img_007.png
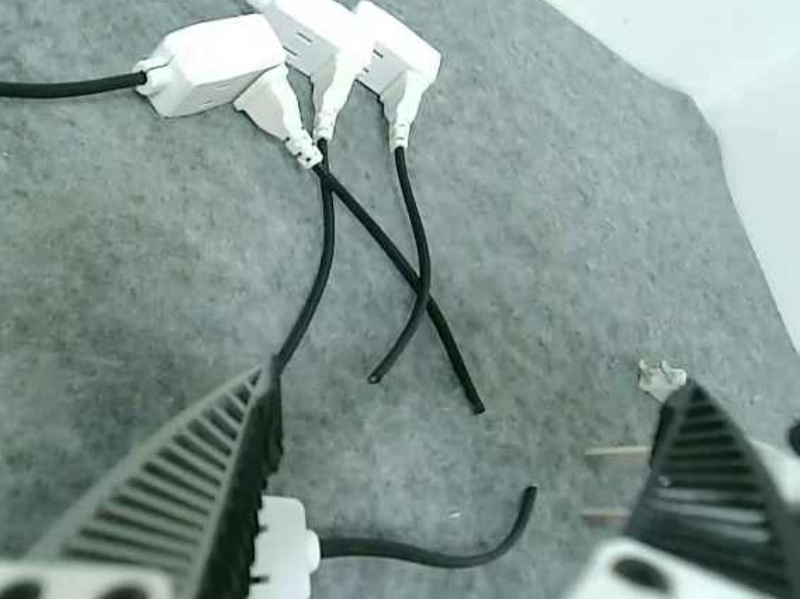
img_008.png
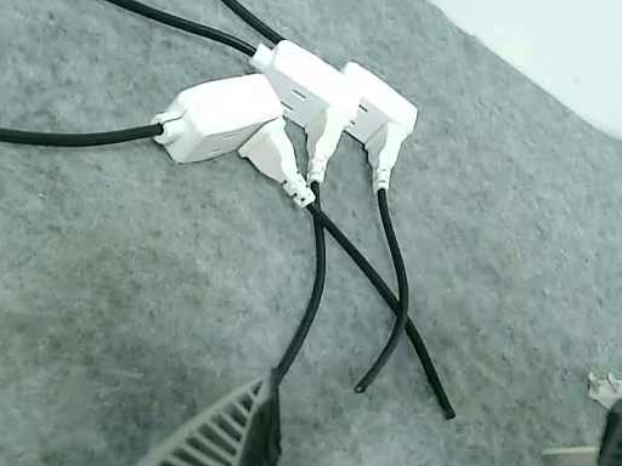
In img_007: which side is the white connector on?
left
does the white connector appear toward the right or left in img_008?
left
